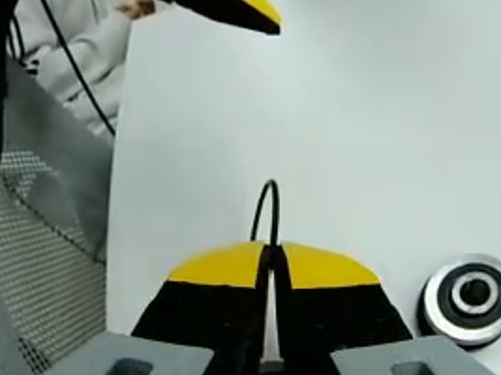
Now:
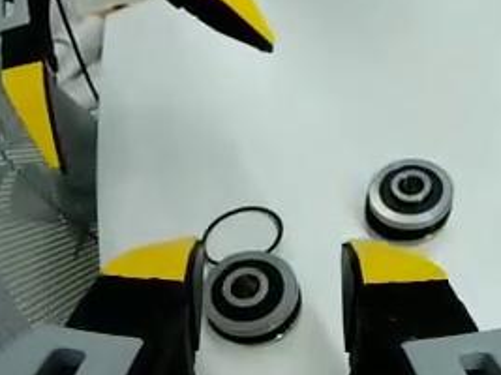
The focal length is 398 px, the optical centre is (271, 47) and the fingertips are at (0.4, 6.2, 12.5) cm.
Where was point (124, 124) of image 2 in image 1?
[140, 142]
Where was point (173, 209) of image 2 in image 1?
[184, 235]
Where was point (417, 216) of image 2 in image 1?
[480, 331]
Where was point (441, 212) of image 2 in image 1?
out of view
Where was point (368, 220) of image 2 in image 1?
[422, 328]
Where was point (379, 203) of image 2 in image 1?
[437, 312]
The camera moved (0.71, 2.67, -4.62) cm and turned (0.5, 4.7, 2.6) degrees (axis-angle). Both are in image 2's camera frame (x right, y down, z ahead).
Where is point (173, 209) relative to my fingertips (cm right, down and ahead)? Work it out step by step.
In image 1: (184, 235)
Lens distortion: too large to triangulate
Depth by eye ≈ 21.4 cm
Right of the camera ≈ -5.7 cm
Down from the camera ≈ 9.4 cm
Offset = (right, down, depth) - fingertips = (-5.7, 9.4, 21.4) - (0.4, 6.2, 12.5) = (-6.1, 3.2, 8.9) cm
Between the fingers? no
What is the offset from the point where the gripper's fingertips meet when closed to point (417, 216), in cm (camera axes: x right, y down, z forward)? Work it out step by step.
In image 1: (480, 331)
Lens distortion: too large to triangulate
Depth by eye ≈ 15.8 cm
Right of the camera ≈ 6.5 cm
Down from the camera ≈ 7.6 cm
Offset = (right, down, depth) - fingertips = (6.5, 7.6, 15.8) - (0.4, 6.2, 12.5) = (6.1, 1.4, 3.3) cm
Between the fingers? no
